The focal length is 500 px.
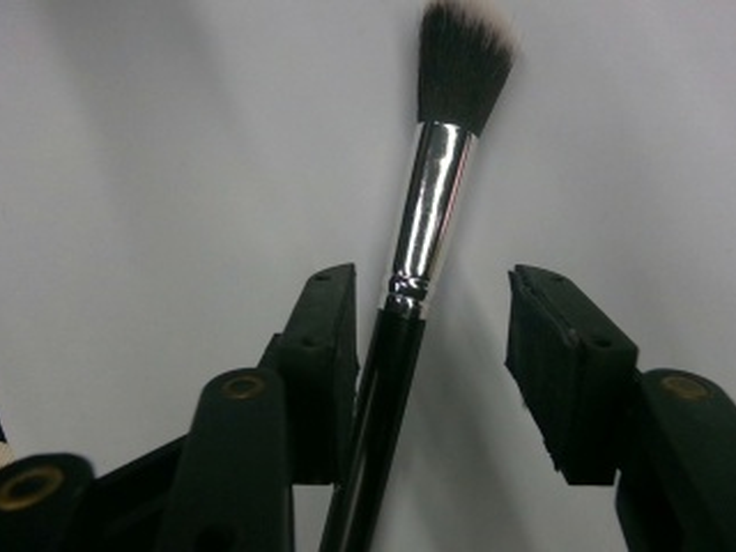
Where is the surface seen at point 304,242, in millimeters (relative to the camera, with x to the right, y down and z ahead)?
(-16, -9, 130)

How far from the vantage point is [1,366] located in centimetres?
13.8

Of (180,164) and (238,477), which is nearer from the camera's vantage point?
(238,477)

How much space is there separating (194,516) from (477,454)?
0.285 ft

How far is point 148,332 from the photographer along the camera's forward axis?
133 mm

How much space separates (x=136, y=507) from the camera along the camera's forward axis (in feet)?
0.208

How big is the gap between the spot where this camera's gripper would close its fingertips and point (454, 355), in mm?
19

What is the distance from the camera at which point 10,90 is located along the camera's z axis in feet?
0.468

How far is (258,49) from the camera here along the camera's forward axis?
0.134 m

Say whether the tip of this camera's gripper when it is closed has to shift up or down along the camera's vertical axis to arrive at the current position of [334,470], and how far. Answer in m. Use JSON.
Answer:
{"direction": "down", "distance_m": 0.023}

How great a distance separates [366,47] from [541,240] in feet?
0.222

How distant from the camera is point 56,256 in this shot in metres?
0.138

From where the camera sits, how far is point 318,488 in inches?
4.93

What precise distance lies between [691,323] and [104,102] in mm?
162

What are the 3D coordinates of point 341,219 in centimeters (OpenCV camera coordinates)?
(-0.7, -1.4, 12.9)

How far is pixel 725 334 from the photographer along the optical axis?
0.379ft

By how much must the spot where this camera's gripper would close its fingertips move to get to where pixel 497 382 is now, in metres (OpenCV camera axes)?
(0.018, 0.020, 0.010)

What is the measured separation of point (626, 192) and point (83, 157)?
14.3cm

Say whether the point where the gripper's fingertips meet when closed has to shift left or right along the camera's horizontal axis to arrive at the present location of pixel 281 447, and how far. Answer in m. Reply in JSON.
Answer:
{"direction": "left", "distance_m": 0.024}

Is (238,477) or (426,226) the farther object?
(426,226)

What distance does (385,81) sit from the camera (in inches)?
5.11

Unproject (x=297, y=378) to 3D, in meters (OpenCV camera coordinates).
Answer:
(-0.010, 0.015, 0.072)

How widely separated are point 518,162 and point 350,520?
9.1cm

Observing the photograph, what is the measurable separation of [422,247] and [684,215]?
0.066 m
